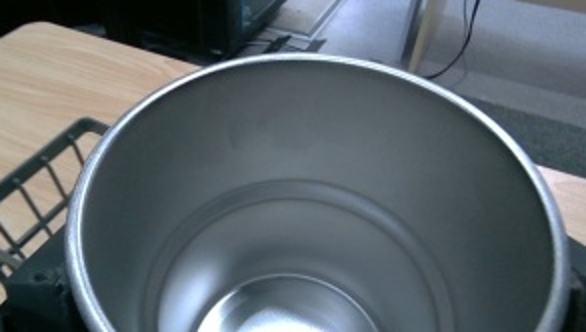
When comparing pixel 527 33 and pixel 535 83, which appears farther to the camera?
pixel 527 33

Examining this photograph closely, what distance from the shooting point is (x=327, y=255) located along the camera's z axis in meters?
0.123

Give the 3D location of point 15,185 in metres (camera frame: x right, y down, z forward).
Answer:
(-0.144, 0.010, 0.214)

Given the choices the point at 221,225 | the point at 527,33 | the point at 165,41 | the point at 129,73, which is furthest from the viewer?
the point at 527,33

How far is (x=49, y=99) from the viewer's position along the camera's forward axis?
0.427 m

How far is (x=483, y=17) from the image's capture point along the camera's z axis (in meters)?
2.050

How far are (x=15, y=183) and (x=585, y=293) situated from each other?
238 mm

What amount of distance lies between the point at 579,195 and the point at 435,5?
132.3cm

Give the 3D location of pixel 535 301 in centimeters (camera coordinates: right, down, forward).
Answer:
(3.8, 2.1, 6.9)

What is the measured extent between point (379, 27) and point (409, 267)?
1.980 m

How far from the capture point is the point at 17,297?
0.202ft

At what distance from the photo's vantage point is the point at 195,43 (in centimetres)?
160.5

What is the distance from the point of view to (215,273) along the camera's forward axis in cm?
11.5

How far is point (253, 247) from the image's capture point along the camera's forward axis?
121mm

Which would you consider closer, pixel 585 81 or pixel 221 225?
pixel 221 225

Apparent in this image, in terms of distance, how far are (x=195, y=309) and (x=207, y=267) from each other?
0.011 meters

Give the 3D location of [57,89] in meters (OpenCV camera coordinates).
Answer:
(-0.246, -0.080, 0.440)

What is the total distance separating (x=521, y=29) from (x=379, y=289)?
7.199 ft

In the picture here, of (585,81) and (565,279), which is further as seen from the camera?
(585,81)

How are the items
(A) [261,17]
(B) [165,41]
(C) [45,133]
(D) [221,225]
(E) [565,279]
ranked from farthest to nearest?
(A) [261,17] → (B) [165,41] → (C) [45,133] → (D) [221,225] → (E) [565,279]

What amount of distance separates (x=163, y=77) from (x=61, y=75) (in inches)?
4.41

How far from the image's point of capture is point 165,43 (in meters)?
1.636

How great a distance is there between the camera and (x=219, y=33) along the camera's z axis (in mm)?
1563
